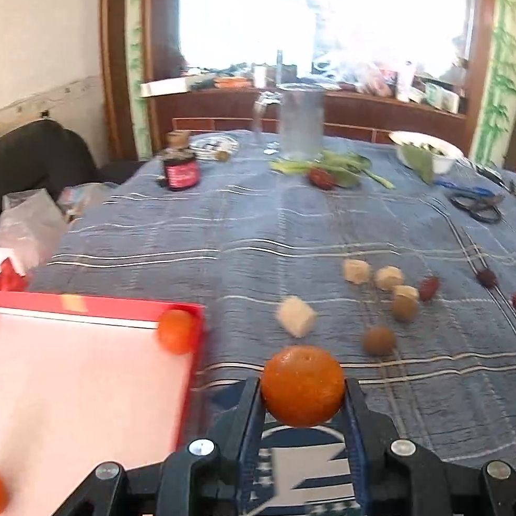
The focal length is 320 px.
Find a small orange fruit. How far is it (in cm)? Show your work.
Location: (301, 385)
Edges: (260, 385), (344, 385)
Size in pixels = 344 - 260 = 84 px
Physical size ≈ 2.9 cm
Depth = focal length · physical size / size in pixels = 320 · 2.9 / 84 = 11.0 cm
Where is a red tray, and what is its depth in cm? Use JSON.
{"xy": [43, 387], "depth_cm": 18.1}
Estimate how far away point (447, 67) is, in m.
0.831
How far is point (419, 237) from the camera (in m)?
0.373
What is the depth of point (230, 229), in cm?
36.1
